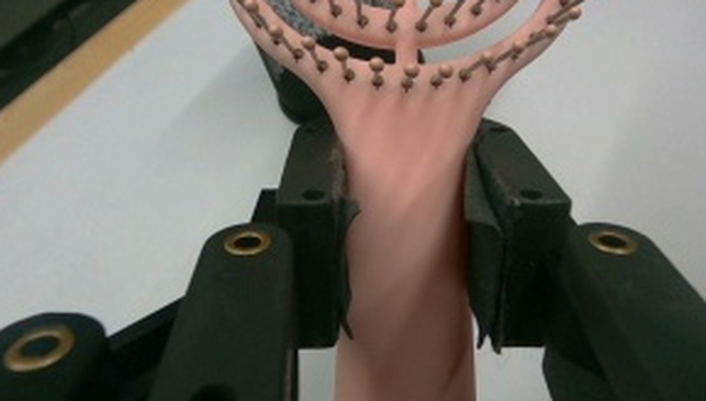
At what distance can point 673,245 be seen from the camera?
0.189 metres

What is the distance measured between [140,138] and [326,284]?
10.47 inches

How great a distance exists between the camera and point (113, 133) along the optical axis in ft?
1.060

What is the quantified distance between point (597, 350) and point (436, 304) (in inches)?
1.20

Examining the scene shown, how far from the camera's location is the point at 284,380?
5.5 centimetres

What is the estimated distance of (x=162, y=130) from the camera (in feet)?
1.023

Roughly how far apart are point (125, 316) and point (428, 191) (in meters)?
0.189

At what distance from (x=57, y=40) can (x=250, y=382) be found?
2056 millimetres

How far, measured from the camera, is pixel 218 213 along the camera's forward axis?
0.257m

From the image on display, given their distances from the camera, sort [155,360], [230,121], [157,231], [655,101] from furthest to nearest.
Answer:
[230,121] → [157,231] → [655,101] → [155,360]

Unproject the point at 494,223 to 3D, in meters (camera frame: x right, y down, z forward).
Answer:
(0.022, 0.003, 0.080)

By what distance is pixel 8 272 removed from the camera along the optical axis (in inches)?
10.58

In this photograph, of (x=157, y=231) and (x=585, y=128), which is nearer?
(x=585, y=128)

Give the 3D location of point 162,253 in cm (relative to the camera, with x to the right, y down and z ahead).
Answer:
(-8.9, 2.4, 25.1)

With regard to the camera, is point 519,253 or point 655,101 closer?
point 519,253

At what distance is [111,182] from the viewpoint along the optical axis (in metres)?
0.293

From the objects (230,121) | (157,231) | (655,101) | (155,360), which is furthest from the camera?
(230,121)

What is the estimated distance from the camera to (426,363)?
0.088m

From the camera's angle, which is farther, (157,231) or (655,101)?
(157,231)

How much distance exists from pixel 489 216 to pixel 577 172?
15.6cm

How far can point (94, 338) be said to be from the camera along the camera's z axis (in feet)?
0.208

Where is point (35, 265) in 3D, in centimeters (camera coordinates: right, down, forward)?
(-15.7, 3.2, 26.7)

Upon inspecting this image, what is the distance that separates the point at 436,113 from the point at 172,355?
0.177 feet
